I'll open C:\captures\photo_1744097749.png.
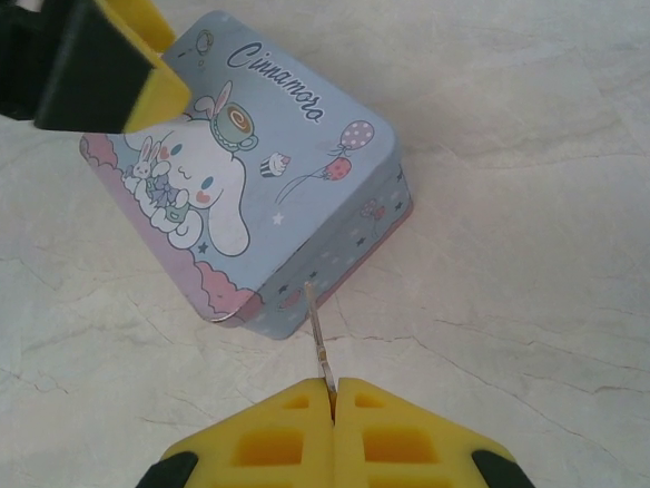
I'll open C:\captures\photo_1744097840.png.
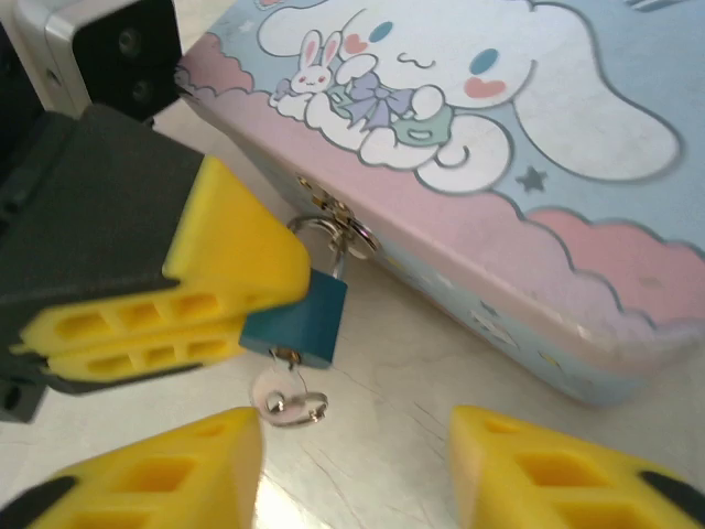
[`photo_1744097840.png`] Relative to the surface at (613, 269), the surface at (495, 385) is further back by 7 centimetres.
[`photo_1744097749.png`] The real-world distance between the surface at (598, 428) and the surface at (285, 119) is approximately 21 centimetres.
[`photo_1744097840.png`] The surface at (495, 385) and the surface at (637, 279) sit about 8 centimetres from each other.
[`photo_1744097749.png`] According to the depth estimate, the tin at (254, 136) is 23 centimetres from the camera.
